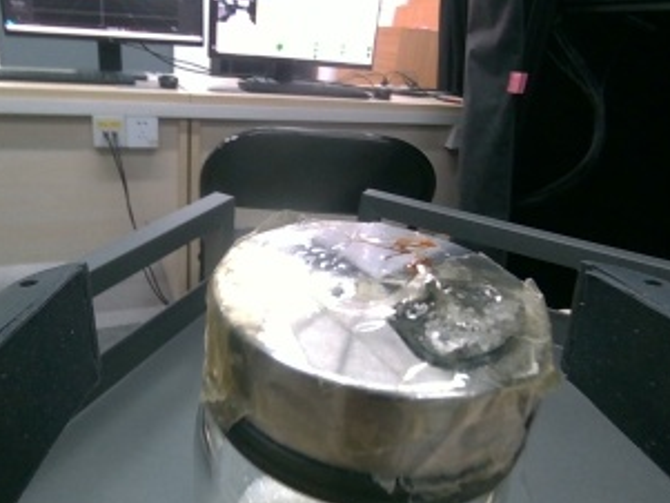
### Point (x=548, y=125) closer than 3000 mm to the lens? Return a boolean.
true

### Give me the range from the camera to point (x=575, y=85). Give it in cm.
137.9 cm

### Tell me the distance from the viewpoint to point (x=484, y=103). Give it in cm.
139.7 cm

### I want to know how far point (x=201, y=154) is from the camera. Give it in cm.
136.8 cm

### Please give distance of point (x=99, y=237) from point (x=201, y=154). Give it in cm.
38.7 cm

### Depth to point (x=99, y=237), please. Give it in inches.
52.9 in

